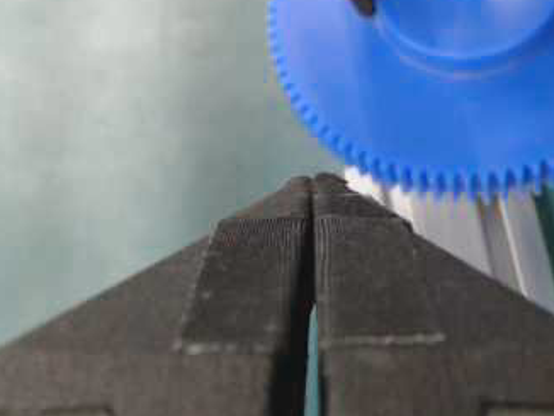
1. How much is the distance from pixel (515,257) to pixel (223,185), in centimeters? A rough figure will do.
11 centimeters
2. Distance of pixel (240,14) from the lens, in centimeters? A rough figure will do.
44 centimeters
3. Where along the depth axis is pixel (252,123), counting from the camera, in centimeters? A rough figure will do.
42 centimeters
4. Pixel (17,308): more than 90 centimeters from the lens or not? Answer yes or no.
No
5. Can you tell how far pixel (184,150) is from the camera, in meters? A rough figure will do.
0.41 meters
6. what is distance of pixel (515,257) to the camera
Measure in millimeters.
352 millimeters
